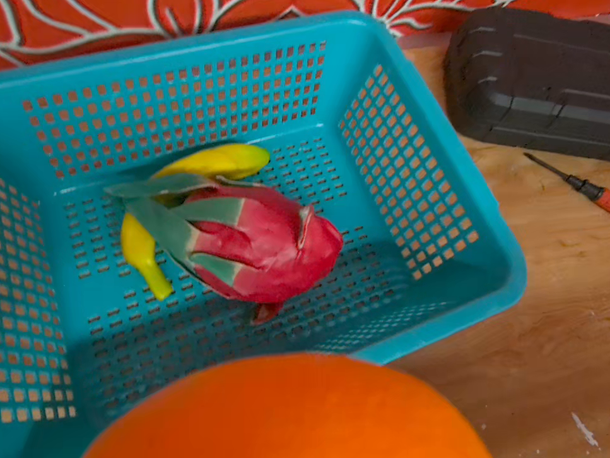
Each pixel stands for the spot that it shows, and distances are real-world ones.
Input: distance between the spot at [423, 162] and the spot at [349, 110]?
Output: 4.0 inches.
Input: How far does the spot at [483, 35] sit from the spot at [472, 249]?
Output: 9.9 inches.
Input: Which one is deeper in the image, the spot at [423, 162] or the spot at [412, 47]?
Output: The spot at [412, 47].
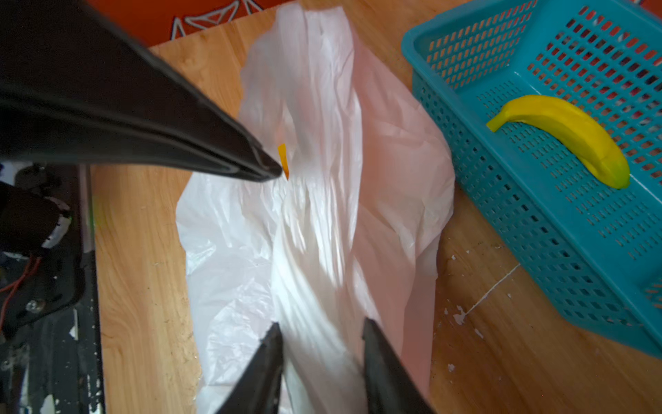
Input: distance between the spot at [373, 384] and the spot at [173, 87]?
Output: 3.7 inches.
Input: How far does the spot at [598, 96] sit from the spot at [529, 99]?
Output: 3.1 inches.
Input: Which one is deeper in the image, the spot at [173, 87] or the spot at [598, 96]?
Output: The spot at [598, 96].
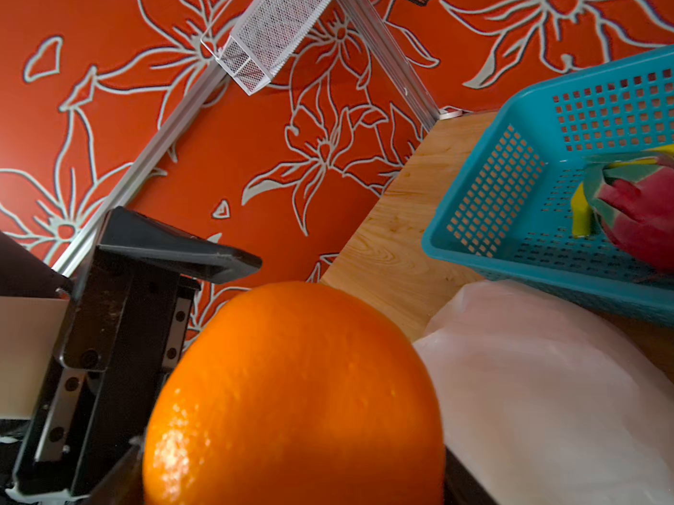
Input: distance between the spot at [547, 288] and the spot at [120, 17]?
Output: 28.1 inches.
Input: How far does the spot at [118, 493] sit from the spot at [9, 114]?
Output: 26.4 inches.
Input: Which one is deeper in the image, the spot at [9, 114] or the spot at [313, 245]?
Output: The spot at [313, 245].
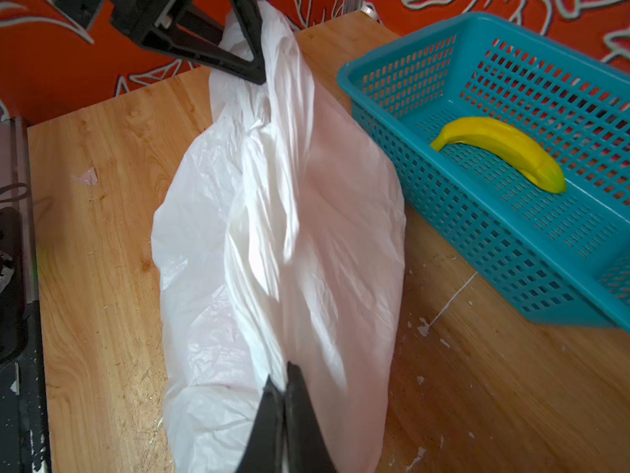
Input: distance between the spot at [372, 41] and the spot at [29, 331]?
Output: 27.6 inches.
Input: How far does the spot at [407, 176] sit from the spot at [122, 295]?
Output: 13.6 inches.
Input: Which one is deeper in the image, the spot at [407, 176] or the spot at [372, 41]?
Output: The spot at [372, 41].
